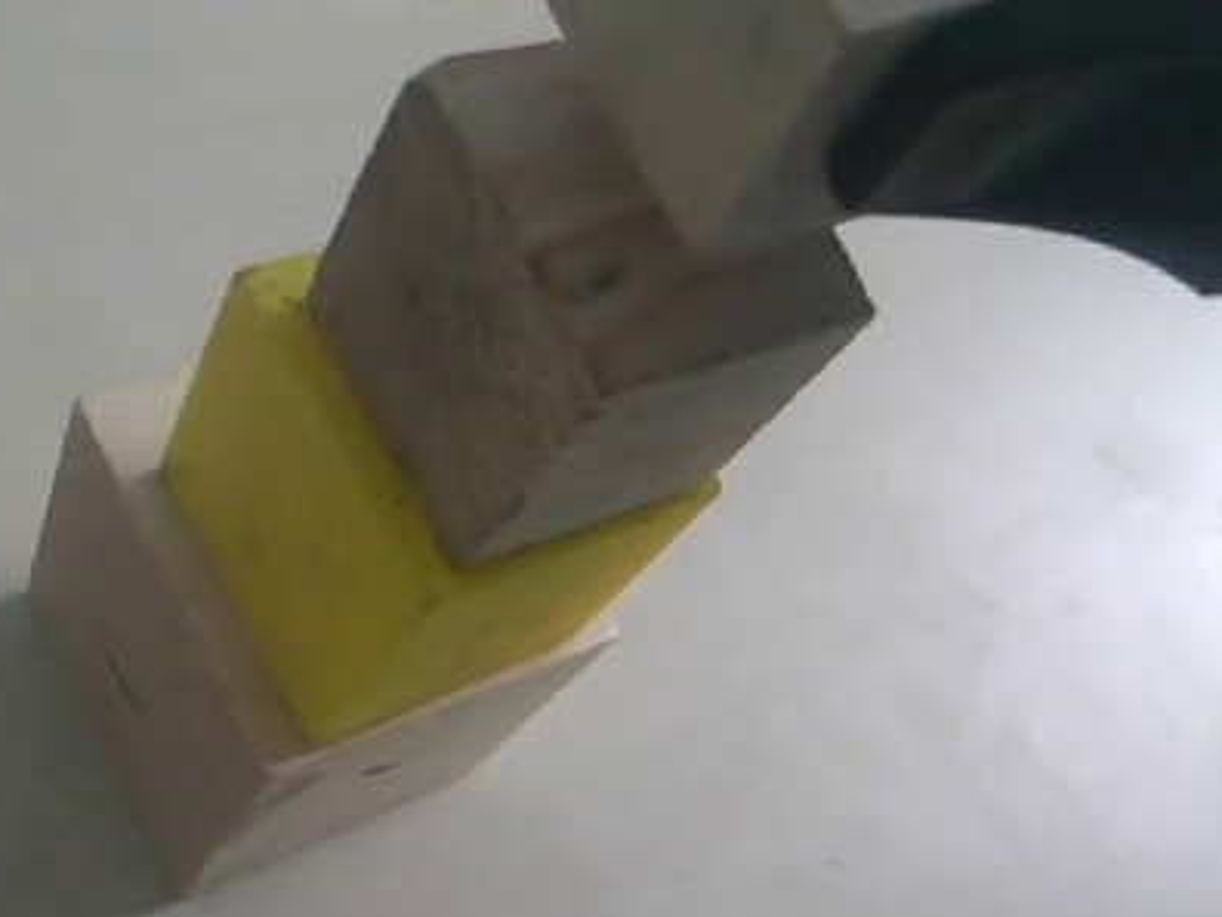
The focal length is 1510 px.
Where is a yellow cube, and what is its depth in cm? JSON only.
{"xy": [297, 501], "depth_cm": 23.7}
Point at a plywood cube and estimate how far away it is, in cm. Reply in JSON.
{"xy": [560, 368], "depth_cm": 18.4}
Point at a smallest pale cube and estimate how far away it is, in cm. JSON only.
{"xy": [229, 788], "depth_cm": 27.8}
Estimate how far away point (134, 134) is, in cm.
40.3
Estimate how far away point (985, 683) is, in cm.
44.6
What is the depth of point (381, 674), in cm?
23.9
